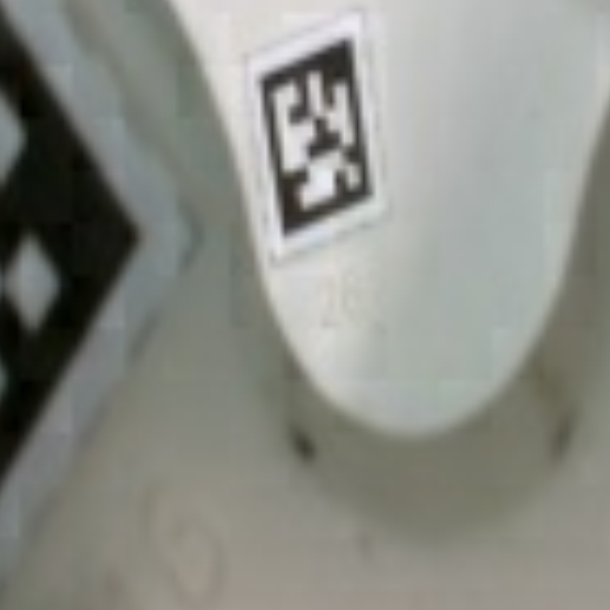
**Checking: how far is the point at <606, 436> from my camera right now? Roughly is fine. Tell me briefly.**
Around 68mm.

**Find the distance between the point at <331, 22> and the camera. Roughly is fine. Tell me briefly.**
About 213mm from the camera.

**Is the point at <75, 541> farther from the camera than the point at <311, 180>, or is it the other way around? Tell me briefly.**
It's the point at <311, 180>.

